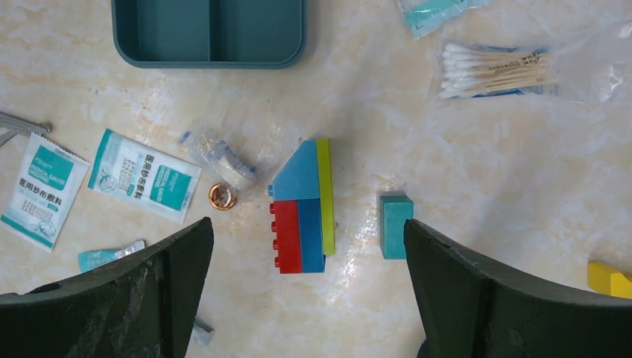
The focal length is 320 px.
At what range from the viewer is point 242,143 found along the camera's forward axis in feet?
0.960

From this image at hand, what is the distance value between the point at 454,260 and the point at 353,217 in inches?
7.89

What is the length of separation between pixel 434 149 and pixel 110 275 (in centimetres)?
26.0

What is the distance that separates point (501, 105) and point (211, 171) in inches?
10.39

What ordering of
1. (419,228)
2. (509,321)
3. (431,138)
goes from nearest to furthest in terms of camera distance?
1. (509,321)
2. (419,228)
3. (431,138)

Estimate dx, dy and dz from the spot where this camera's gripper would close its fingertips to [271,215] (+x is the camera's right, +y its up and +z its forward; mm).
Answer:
(-38, -11, 152)

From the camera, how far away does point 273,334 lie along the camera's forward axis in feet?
1.050

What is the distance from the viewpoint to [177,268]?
109mm

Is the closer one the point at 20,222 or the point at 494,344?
the point at 494,344

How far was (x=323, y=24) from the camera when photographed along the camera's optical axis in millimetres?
273

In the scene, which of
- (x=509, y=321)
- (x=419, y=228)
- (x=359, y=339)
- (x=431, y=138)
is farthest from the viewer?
(x=359, y=339)

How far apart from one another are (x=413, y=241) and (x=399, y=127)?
168 mm

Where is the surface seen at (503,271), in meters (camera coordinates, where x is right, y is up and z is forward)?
(0.051, -0.025, 0.087)

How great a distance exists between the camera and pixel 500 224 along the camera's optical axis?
290mm

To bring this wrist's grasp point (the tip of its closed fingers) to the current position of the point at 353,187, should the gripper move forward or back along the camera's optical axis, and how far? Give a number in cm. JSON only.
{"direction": "forward", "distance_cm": 14.4}

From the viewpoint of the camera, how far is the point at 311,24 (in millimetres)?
274

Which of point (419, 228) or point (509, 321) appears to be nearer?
point (509, 321)

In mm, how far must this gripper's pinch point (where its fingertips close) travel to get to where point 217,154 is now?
153

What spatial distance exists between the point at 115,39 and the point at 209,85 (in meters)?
0.078

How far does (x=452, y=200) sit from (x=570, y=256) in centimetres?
12.0

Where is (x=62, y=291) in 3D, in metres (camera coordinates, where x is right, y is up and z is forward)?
(-0.055, -0.024, 0.069)

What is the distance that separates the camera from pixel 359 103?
0.281 meters

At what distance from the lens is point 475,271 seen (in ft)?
0.285

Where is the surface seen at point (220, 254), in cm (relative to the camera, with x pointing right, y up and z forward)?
(-9.2, -7.1, 31.1)

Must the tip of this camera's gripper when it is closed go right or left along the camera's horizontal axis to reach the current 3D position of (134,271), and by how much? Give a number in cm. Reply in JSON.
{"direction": "left", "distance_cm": 4.4}

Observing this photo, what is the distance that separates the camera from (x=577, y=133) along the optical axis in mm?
274

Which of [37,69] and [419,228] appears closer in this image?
[419,228]
